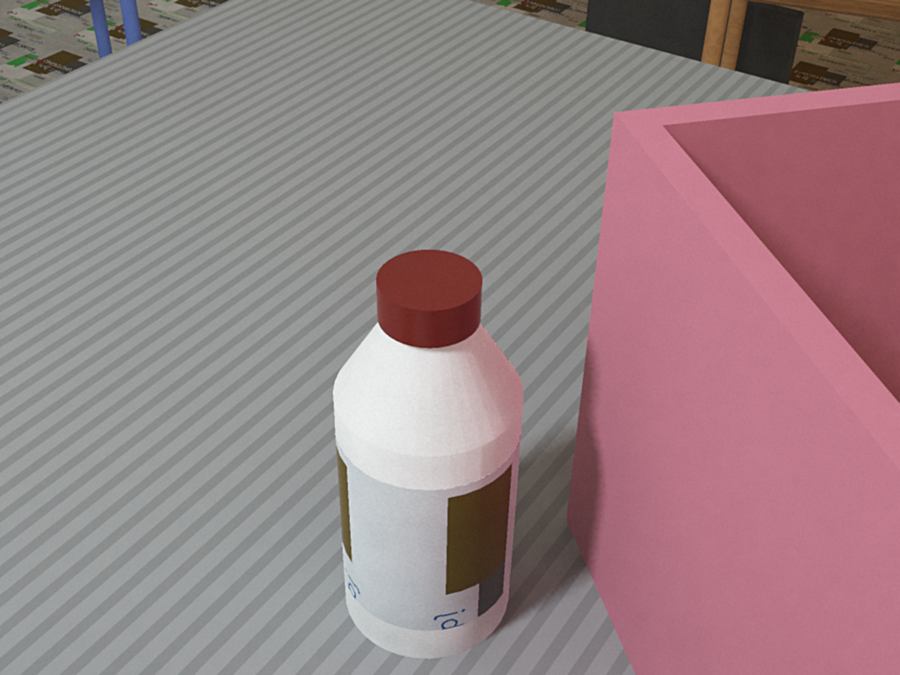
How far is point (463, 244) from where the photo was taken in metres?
0.57

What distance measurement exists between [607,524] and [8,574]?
0.21 meters

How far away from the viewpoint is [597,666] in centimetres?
37.4

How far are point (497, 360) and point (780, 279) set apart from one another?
0.10 meters

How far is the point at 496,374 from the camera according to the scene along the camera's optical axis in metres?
0.33

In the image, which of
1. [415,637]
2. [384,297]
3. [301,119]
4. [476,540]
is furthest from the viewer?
[301,119]

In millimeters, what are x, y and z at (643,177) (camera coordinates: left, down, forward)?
(-53, -44, 307)

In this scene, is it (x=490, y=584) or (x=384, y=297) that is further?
(x=490, y=584)

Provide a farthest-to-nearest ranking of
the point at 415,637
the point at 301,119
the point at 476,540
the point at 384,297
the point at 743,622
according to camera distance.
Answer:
1. the point at 301,119
2. the point at 415,637
3. the point at 476,540
4. the point at 384,297
5. the point at 743,622

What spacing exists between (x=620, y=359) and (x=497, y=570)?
0.08 m

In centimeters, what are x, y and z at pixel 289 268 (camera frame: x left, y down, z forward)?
(7.9, -3.4, 55.5)

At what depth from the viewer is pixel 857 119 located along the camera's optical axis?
1.087 feet

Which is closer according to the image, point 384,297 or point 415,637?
point 384,297

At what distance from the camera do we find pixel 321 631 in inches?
15.10

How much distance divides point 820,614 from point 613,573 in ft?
0.45

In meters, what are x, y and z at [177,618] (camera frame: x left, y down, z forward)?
(0.094, 0.097, 0.387)

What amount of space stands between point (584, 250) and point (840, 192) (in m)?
0.23

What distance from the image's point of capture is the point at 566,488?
1.441 feet

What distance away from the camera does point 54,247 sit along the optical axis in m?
0.57

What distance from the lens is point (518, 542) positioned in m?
0.42

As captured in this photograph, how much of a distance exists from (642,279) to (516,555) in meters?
0.14

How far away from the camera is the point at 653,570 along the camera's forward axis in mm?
342
